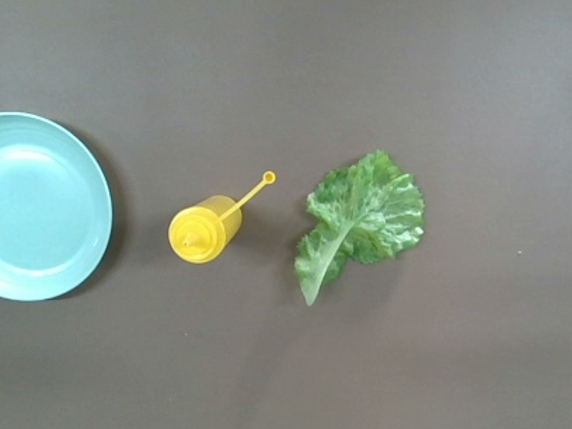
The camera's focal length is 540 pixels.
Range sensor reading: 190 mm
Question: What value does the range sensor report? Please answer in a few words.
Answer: 190 mm

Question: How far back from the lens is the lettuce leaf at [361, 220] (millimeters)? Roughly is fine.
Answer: 573 millimeters

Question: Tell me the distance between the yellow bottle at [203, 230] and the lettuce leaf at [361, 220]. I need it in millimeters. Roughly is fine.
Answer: 196 millimeters

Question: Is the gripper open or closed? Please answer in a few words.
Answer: The gripper is not visible.

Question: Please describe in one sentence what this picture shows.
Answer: The picture shows a light blue-green plate, a yellow squeeze bottle and a green lettuce leaf on a plain grey-brown surface, viewed from above.

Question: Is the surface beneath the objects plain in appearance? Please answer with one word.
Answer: Yes

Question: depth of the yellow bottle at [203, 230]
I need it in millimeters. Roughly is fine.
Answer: 441 millimeters

